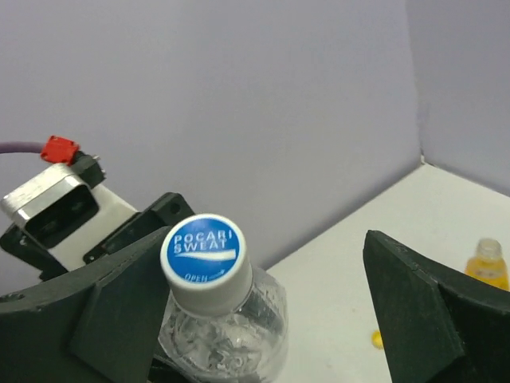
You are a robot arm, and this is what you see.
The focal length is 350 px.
Question: Measured from the bluish label, is the bottle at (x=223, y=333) up or down in the camera frame?
a. down
b. up
Answer: a

Question: Based on the image, should the gripper go right or left to steer clear of the bluish label?
a. left
b. right
Answer: b

Question: Is the bottle positioned on the right of my jaws?
a. Yes
b. No
Answer: b

Question: Would carrying the bottle to the bluish label move it farther from the camera or closer to the camera?
a. farther
b. closer
Answer: b

